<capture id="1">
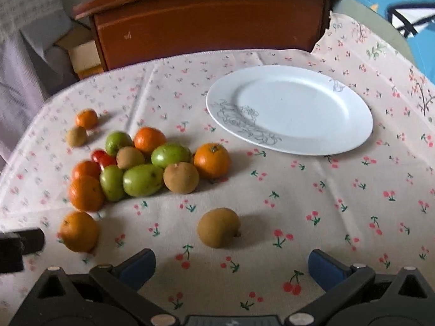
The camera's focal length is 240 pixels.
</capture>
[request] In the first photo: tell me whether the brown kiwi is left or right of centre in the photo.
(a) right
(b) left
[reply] (b)
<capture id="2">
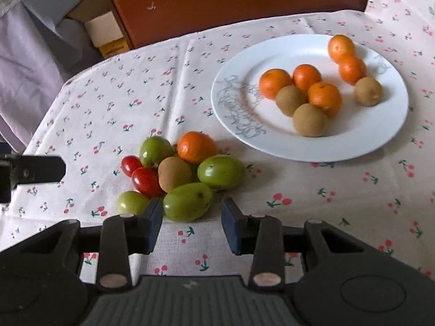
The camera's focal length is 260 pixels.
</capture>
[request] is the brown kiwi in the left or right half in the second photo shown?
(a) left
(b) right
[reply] (b)
